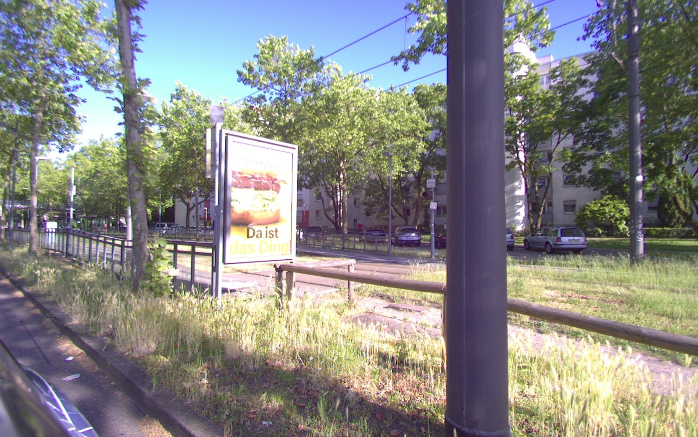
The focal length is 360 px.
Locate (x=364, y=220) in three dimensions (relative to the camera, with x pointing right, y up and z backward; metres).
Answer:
(3.01, -0.46, -53.17)

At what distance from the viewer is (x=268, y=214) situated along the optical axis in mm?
5885

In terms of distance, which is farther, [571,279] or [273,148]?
[571,279]

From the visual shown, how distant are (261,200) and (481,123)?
172 inches

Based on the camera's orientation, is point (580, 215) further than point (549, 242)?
Yes

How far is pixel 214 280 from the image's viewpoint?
918 cm

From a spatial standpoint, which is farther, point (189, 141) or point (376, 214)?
point (376, 214)

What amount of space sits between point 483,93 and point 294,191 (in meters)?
4.59

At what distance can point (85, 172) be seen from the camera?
48.2 metres

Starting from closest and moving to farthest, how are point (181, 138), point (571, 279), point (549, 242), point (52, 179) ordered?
point (571, 279)
point (549, 242)
point (181, 138)
point (52, 179)

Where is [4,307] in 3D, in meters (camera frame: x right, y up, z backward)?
(-6.13, -1.58, -6.56)

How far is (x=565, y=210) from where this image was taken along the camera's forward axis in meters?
38.3

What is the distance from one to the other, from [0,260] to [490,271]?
1719cm

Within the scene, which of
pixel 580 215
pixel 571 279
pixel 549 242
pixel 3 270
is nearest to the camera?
pixel 571 279

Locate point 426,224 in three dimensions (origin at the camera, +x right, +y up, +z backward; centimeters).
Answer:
(1034, -91, -4504)

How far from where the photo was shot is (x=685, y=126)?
21.8 metres

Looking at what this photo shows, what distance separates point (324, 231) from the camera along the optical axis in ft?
63.9

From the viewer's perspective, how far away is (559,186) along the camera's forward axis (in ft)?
126

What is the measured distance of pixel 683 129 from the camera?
1885cm

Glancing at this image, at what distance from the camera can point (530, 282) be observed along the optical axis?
829 cm

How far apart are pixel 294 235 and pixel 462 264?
7.47 meters

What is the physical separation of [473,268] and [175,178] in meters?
33.2

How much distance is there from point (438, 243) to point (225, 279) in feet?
60.5
